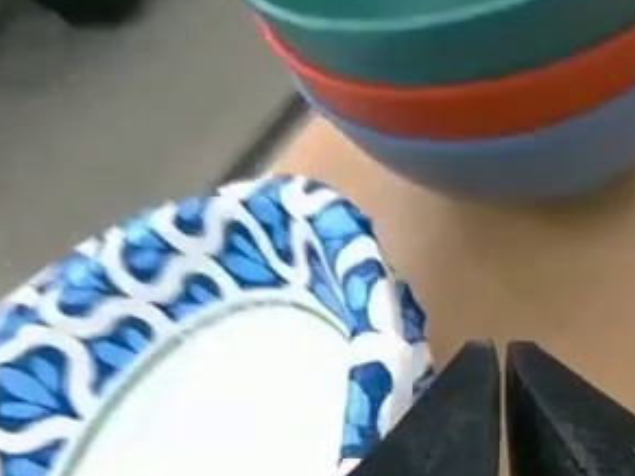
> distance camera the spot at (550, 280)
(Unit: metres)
roughly 0.239 m
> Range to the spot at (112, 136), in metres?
roughly 2.138 m
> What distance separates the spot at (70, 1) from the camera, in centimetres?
roughly 244.2 cm
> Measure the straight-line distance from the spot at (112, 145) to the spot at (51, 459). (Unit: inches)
roughly 76.3 in
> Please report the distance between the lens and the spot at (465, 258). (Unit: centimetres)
roughly 25.8 cm
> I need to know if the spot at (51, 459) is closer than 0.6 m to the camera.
yes
